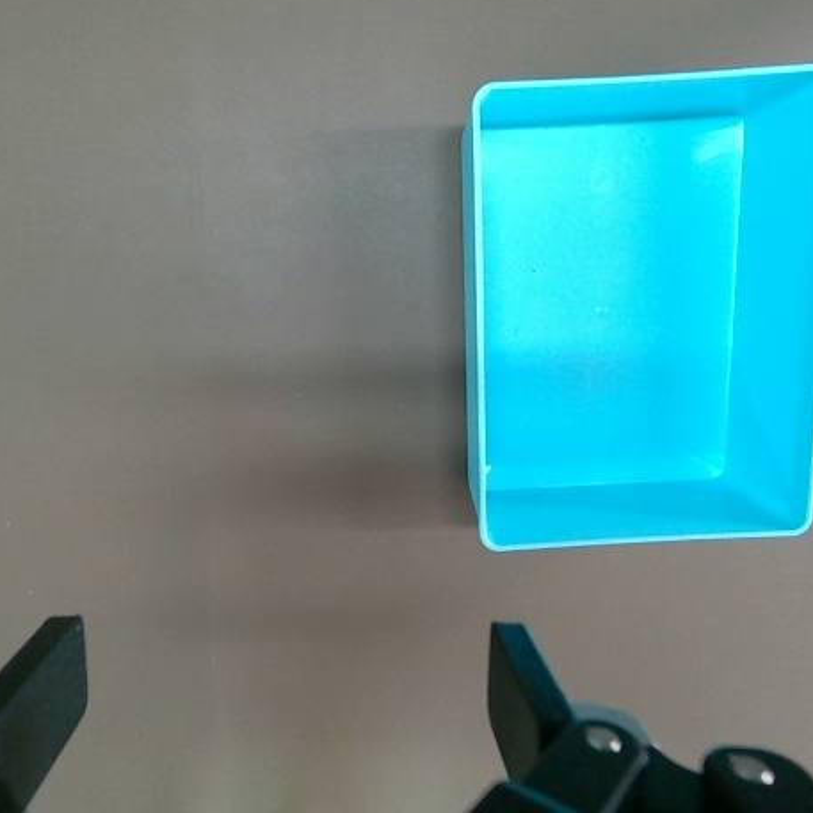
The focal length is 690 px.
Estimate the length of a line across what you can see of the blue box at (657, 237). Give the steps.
True size ≈ 32.1 cm
Edges: (655, 74), (663, 539)
Apparent size = √((663 − 655)² + (539 − 74)²) = 465 px
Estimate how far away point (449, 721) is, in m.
0.640
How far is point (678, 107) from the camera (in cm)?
50.5
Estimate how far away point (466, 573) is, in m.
0.611
